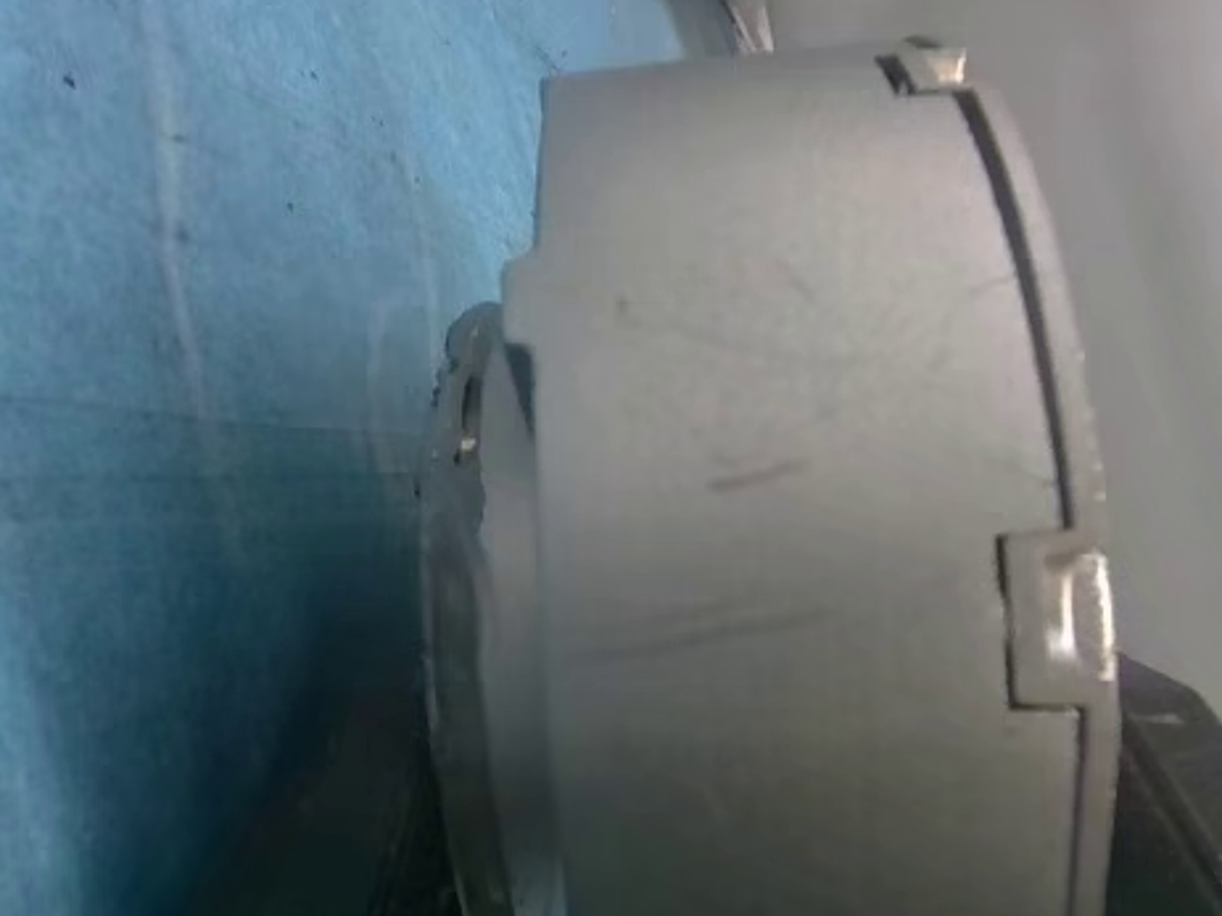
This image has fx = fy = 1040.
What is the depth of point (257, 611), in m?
0.088
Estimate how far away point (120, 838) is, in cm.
7.0
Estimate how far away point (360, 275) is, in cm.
12.2
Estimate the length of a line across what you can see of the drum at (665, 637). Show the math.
True size: about 4.2 cm
Endpoints: (423, 654), (1112, 606)
Size in the image = sqrt((1112 - 423)^2 + (654 - 606)^2) = 691 px
